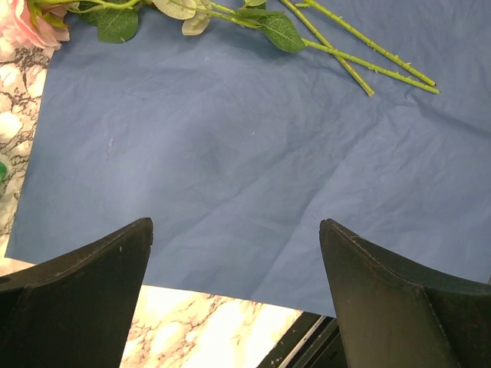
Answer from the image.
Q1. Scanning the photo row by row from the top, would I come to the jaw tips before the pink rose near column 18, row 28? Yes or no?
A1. No

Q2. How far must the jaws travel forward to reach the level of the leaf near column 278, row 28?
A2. 21.2 centimetres

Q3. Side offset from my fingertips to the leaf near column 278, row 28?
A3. Right by 3.6 centimetres

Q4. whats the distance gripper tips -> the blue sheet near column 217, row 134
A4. 17.5 centimetres

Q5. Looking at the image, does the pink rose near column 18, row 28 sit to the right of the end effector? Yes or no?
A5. No

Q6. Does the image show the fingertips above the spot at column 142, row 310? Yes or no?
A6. Yes

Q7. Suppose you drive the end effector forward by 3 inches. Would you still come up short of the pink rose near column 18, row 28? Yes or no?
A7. Yes

